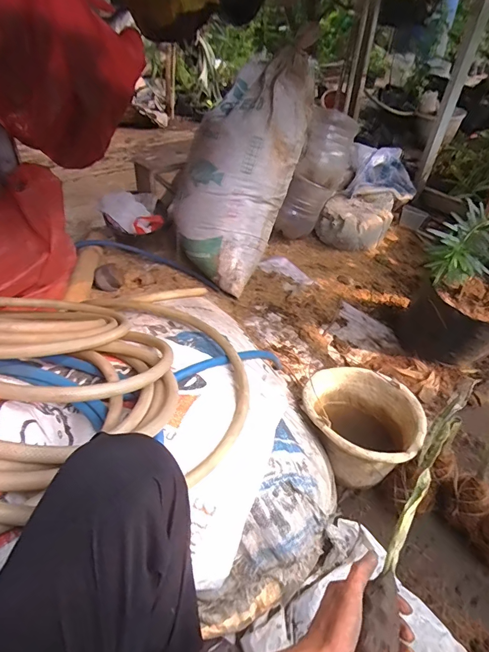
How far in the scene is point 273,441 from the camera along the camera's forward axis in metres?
0.67

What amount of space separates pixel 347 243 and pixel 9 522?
1.44m

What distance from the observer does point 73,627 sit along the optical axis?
329 millimetres

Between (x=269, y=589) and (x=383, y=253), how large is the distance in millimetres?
1297

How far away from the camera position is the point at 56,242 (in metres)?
1.00

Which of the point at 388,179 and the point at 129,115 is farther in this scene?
the point at 129,115

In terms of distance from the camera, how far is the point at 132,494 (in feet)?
1.14

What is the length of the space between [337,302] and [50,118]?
3.281ft

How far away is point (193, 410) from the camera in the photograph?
65.0 cm

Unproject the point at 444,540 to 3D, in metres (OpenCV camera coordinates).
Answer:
(0.383, 0.411, 0.763)

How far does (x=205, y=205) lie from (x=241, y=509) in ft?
3.20

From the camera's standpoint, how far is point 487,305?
99.3cm

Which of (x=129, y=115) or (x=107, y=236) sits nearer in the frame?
(x=107, y=236)

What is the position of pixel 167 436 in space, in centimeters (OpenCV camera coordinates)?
(-11.7, 16.7, 60.2)

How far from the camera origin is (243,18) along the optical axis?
1.35 metres

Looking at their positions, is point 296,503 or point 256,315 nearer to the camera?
point 296,503

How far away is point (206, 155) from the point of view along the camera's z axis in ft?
4.12

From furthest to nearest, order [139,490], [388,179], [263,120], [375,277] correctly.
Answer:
[388,179] → [375,277] → [263,120] → [139,490]

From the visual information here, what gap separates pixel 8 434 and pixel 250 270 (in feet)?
3.26

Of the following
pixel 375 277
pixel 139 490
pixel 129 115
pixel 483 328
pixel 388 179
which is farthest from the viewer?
pixel 129 115

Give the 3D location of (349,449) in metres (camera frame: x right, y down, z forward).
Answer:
(0.192, 0.226, 0.729)

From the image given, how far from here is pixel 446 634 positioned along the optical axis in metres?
0.61

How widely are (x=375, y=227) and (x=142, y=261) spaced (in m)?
0.91
